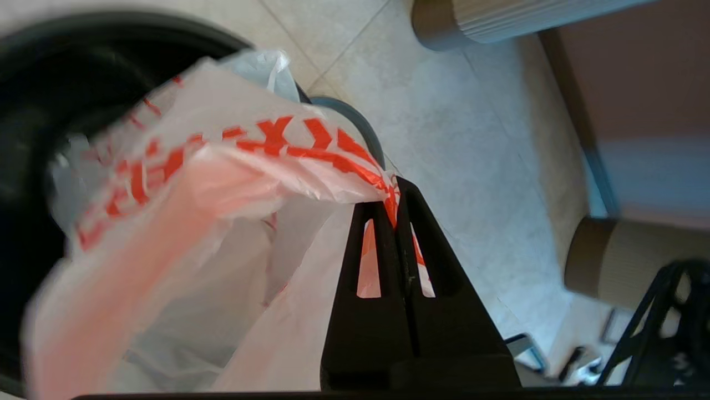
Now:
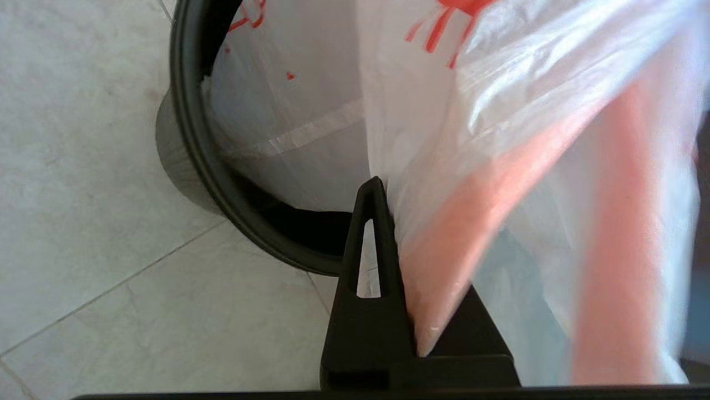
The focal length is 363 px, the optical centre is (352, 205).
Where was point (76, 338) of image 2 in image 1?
out of view
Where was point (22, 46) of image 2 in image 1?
out of view
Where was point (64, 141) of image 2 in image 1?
out of view
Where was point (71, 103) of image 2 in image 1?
out of view
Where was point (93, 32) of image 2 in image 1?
out of view
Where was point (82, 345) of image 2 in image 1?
out of view
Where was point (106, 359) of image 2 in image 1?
out of view
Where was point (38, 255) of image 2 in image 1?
out of view
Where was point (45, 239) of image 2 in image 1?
out of view
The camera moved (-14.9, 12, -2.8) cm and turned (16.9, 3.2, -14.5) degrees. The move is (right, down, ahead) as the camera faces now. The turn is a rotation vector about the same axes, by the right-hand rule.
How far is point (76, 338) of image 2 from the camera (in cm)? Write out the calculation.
In image 1: out of view, so can't triangulate
Depth by eye ~ 36.8 cm
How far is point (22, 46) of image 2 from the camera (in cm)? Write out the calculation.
In image 1: out of view, so can't triangulate
Depth by eye ~ 33.8 cm
